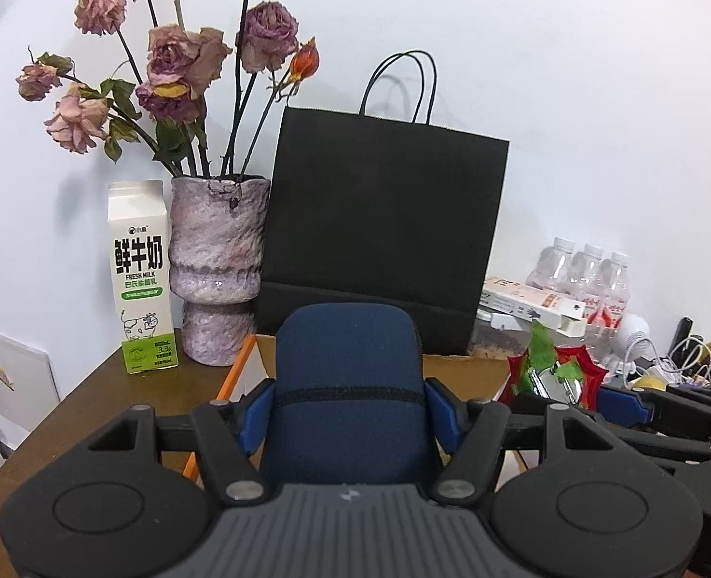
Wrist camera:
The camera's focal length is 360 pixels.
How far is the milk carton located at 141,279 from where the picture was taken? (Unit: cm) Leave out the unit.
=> 36.2
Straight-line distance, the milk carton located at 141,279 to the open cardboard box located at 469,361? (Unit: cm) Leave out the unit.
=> 39.8
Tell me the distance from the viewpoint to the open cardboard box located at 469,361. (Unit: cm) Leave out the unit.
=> 41.2
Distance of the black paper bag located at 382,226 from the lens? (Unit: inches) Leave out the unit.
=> 15.1
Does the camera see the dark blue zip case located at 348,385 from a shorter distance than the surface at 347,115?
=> yes
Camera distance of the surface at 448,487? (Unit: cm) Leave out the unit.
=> 6.0
